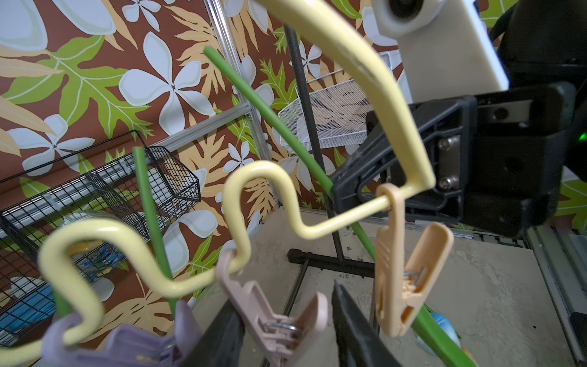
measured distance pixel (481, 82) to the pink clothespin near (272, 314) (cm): 16
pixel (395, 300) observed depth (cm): 10
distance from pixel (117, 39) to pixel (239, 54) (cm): 32
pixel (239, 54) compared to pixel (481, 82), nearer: pixel (481, 82)
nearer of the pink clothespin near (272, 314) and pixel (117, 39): pink clothespin near (272, 314)
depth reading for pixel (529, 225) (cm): 10
